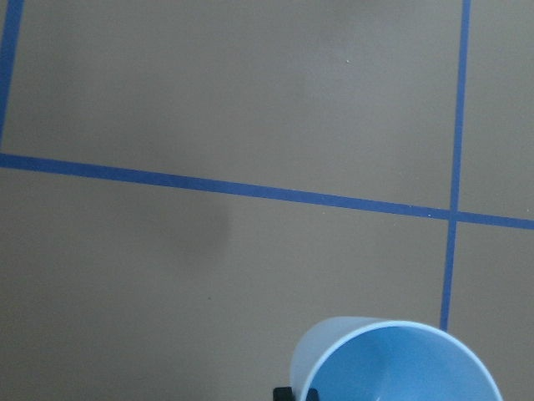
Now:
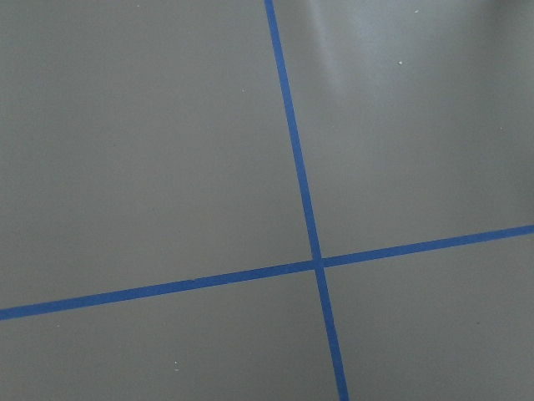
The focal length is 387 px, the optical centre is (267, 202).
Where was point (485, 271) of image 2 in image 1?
[250, 236]
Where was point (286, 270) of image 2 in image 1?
out of view
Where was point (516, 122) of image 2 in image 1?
[371, 59]
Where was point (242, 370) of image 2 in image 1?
out of view
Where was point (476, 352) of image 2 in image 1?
[197, 334]
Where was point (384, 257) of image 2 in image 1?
[106, 179]
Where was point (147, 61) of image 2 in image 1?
out of view
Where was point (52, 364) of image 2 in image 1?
out of view
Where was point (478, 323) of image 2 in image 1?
[215, 299]
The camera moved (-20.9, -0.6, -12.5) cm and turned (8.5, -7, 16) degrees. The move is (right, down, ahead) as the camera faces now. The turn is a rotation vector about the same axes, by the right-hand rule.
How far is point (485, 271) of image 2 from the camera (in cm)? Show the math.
Match in image 1: (250, 236)
Lens distortion: small
With the camera's turn undone = (250, 236) rotated by (-8.5, 7, -16) degrees = (315, 291)
Parallax in x = 315 - 485 = -170 px
Pixels from centre = 315 - 267 = 48 px
Depth = (focal length * move right - pixels from centre * move ahead) / parallax = (387 * (-20.9) - 48 * (-12.5)) / (-170) = (-8088.3 - (-600)) / (-170) = -7488.3 / (-170) = 44.0 cm
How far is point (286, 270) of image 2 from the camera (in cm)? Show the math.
Match in image 1: out of view, so can't triangulate
Depth by eye: about 41.1 cm
